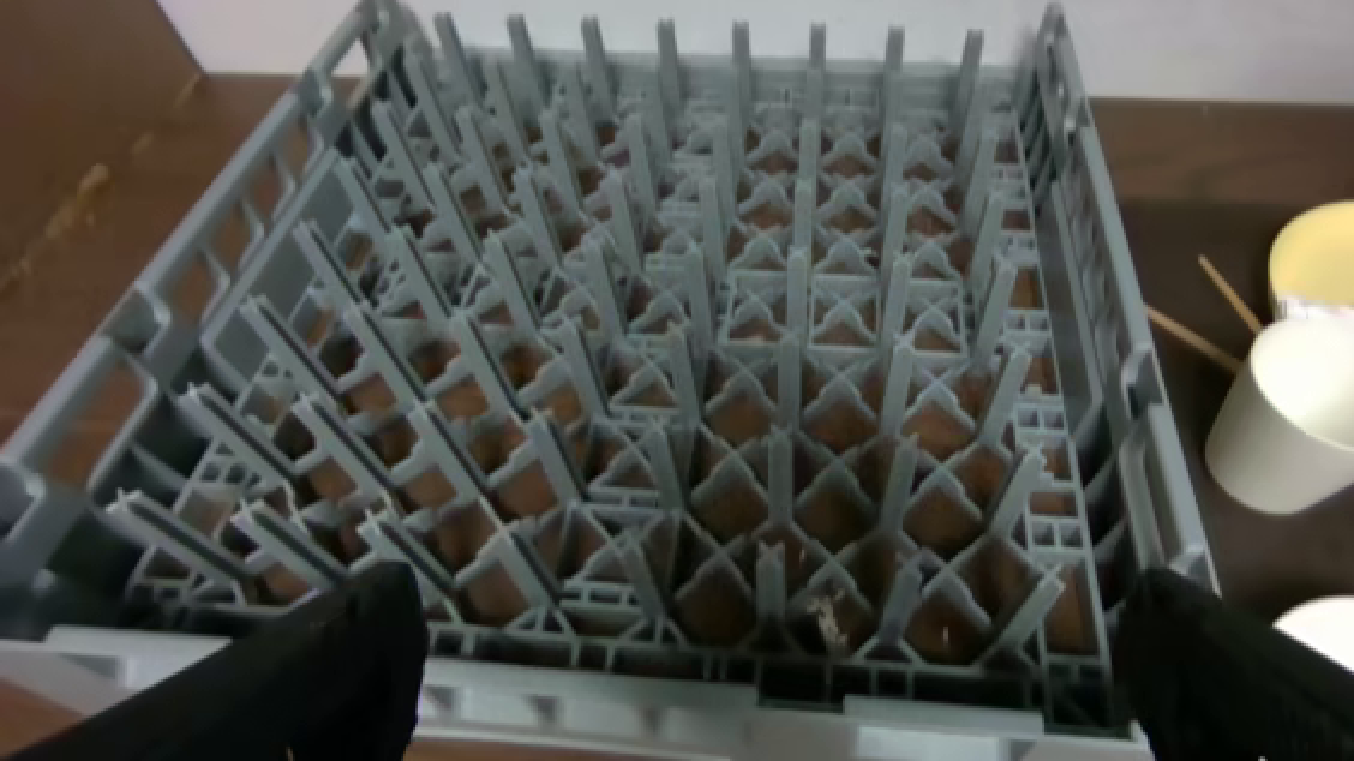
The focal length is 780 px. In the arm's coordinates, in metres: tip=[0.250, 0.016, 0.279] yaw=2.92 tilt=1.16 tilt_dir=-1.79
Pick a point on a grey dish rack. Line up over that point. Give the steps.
Grey dish rack: pixel (723, 375)
Where the gripper would land: below the picture
Gap right in the picture ≈ -0.029 m
Gap up in the picture ≈ 0.230 m
Picture right, in the arm's axes = (cos(yaw), sin(yaw)) = (cos(2.92), sin(2.92)) = (-0.976, 0.220)
Picture up, in the arm's axes = (-sin(yaw), cos(yaw)) = (-0.220, -0.976)
Move = gap right × picture right + gap up × picture up = -0.029 × (-0.976, 0.220) + 0.230 × (-0.220, -0.976) = (-0.022, -0.231) m
Target = tip + move = (0.250, 0.016) + (-0.022, -0.231) = (0.228, -0.215) m
Length of the move = √((-0.022)² + (-0.231)²) = 0.232 m
Lined up before the move (within 0.02 m)? 0.232 ≥ 0.02, so no
